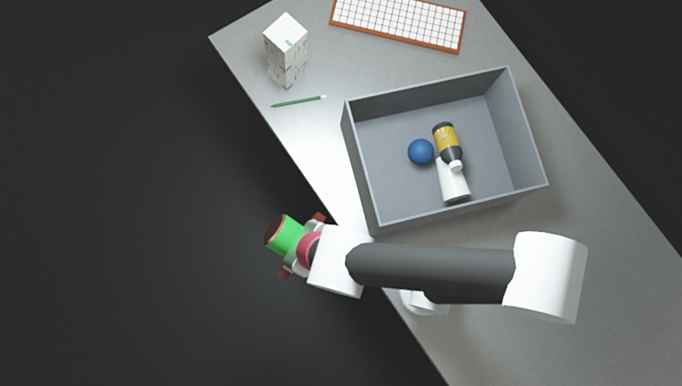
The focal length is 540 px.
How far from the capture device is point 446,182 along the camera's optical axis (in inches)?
51.60

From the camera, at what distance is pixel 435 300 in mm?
1101

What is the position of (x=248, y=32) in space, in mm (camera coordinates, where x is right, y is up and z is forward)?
(-244, 424, 1422)

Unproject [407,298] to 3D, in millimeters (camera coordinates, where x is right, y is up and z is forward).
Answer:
(157, -249, 1268)

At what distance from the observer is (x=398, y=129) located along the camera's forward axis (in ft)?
4.56

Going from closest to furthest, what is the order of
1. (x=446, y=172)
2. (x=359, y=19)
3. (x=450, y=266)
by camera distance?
(x=450, y=266) → (x=446, y=172) → (x=359, y=19)

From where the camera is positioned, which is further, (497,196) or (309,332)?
(309,332)

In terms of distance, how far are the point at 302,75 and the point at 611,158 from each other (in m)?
1.41

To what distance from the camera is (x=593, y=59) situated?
223.7cm

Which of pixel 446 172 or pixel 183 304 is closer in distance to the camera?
pixel 446 172

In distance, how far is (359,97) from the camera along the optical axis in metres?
1.22

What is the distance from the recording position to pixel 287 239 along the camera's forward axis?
3.494 ft

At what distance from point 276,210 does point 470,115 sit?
87.0 cm

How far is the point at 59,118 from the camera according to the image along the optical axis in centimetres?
201.9

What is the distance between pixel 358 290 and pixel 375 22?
2.803 ft

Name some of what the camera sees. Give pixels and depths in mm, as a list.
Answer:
- bottle (448, 145): 1274 mm
- pen (298, 101): 1382 mm
- ball (421, 151): 1314 mm
- keyboard (400, 19): 1444 mm

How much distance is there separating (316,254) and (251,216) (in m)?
1.16

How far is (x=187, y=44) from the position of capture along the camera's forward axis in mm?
2119
